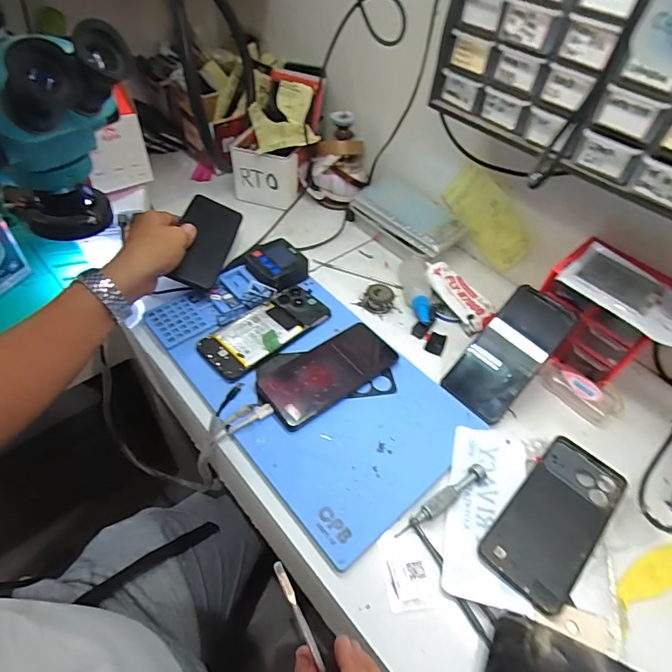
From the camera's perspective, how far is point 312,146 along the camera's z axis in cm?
70.3

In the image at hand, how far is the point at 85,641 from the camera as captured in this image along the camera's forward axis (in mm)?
335

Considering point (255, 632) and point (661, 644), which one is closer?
point (661, 644)

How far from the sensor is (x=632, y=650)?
360mm

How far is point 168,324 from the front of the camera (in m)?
0.54

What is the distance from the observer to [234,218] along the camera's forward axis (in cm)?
64.6

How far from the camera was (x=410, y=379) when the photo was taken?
514 millimetres

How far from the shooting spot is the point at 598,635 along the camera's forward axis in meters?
0.35

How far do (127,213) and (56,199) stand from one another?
13.3cm

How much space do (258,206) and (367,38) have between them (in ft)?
1.03

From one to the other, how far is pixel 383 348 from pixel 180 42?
2.460 feet

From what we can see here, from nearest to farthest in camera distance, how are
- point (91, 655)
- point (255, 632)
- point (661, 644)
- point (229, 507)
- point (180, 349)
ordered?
point (91, 655), point (661, 644), point (180, 349), point (229, 507), point (255, 632)

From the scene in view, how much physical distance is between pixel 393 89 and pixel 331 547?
659mm

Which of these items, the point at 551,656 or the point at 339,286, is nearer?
the point at 551,656

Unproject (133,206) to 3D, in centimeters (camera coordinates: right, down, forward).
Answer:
(-32.0, -20.6, 68.5)

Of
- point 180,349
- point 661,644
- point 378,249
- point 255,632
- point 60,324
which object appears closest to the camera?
point 661,644

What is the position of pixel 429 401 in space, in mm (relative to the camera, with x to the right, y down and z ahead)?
(107, 75, 495)

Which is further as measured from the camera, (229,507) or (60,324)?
(229,507)

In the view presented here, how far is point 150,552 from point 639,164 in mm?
659

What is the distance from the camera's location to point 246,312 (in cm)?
55.8

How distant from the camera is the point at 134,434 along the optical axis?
41.47 inches

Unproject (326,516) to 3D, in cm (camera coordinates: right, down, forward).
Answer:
(-0.9, 16.8, 40.3)

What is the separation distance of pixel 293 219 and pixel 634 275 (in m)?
0.48
